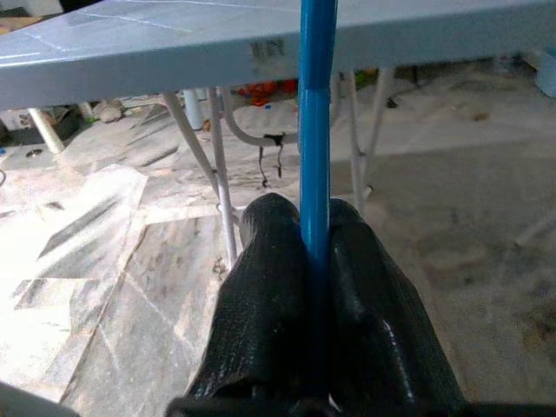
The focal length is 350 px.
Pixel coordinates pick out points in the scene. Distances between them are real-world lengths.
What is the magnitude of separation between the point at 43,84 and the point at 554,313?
3.370 feet

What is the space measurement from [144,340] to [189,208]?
0.522m

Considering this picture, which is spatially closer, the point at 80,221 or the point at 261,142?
the point at 261,142

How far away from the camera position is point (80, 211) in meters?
1.402

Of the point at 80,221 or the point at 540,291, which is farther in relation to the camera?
the point at 80,221

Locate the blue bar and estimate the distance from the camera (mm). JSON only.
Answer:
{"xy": [314, 130], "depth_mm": 81}

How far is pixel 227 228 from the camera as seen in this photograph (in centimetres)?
85.4

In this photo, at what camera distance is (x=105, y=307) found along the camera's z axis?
100.3 centimetres

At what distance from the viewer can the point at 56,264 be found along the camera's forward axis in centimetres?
117.8

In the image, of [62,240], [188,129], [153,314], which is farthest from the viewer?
[62,240]

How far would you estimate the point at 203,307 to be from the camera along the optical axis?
95.0 cm

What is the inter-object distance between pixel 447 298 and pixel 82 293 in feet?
3.336

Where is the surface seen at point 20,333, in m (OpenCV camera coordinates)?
(-0.711, 0.353, 0.979)

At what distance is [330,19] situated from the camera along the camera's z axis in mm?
77

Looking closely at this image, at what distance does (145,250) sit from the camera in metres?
1.161

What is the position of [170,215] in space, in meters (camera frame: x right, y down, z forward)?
(-0.387, 0.034, 1.286)

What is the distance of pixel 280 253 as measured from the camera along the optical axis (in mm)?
68

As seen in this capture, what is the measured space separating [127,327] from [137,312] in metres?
0.046
